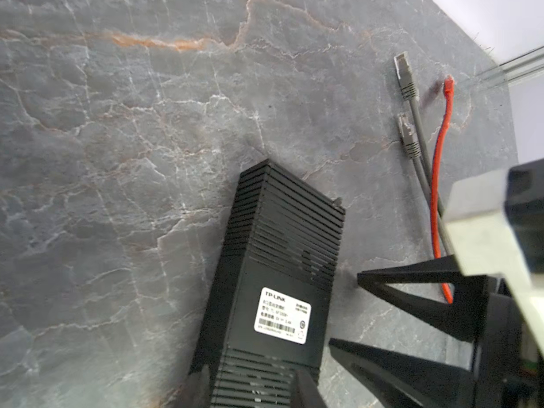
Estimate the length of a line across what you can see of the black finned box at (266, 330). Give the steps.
Actual size ≈ 6.8 cm
Opposite edges: (204, 315), (323, 345)
Size in the image = √((323 − 204)² + (345 − 315)²) = 123 px
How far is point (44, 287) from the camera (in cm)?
11.8
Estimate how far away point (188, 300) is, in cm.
15.1
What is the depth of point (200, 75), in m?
0.17
